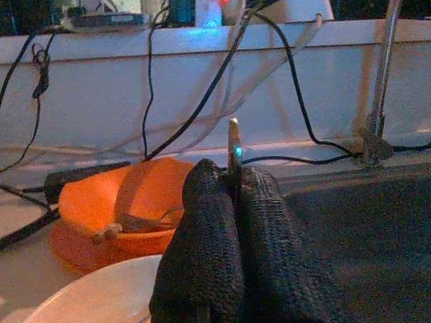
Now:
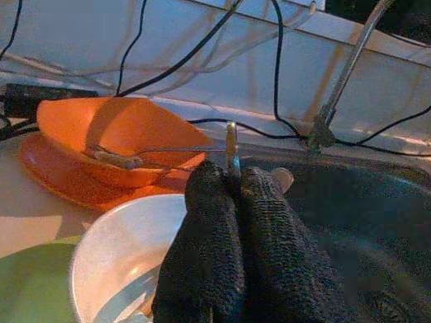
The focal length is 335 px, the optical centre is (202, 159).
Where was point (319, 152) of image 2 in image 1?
[380, 166]
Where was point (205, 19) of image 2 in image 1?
[214, 65]
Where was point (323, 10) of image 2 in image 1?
[331, 19]
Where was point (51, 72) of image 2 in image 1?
[83, 154]
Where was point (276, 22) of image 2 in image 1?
[283, 46]
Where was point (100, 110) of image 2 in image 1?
[124, 180]
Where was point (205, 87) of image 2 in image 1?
hidden
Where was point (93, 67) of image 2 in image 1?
[119, 140]
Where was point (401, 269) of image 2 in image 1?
out of view
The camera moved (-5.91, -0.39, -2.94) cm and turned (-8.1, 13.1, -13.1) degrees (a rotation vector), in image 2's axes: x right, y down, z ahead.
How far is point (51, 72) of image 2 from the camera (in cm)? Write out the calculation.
Same point in image 1: (83, 154)
Lens distortion: small
With the camera's turn undone = (83, 154) rotated by (8.1, -13.1, 13.1) degrees = (-5, 63)
Parallax in x = -5 - 51 = -56 px
Pixels from centre = -5 - 202 = -207 px
Depth = (focal length * move right - pixels from centre * move ahead) / parallax = (335 * (-5.91) - (-207) * (-2.94)) / (-56) = (-1979.85 - 608.58) / (-56) = -2588.43 / (-56) = 46.2 cm
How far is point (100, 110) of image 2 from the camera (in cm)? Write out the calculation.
Same point in image 1: (124, 180)
Lens distortion: small
With the camera's turn undone = (124, 180) rotated by (8.1, -13.1, 13.1) degrees = (40, 103)
Parallax in x = 40 - 100 = -60 px
Pixels from centre = 40 - 202 = -162 px
Depth = (focal length * move right - pixels from centre * move ahead) / parallax = (335 * (-5.91) - (-162) * (-2.94)) / (-60) = (-1979.85 - 476.28) / (-60) = -2456.13 / (-60) = 40.9 cm
